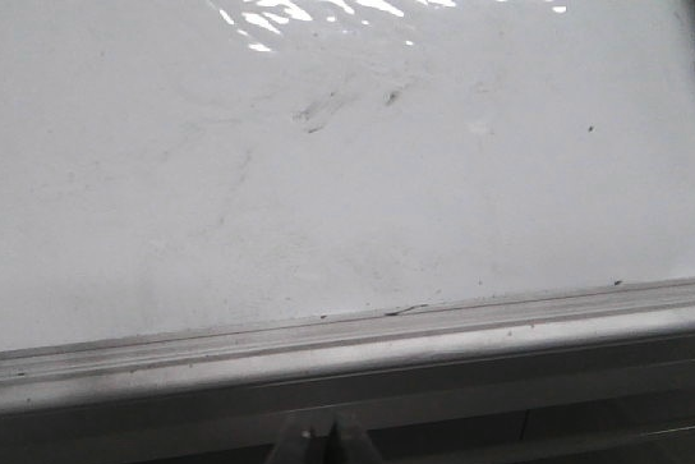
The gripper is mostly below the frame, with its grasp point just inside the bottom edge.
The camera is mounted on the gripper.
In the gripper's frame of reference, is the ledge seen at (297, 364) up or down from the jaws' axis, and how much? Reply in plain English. The TCP, moving up or down in the gripper's frame to center on the ledge seen at (297, 364), needs to go 2 centimeters down.
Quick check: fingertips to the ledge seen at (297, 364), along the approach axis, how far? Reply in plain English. To be level with the ledge seen at (297, 364), the gripper must still advance 8 centimeters.
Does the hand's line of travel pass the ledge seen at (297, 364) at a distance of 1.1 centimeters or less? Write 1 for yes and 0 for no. 0
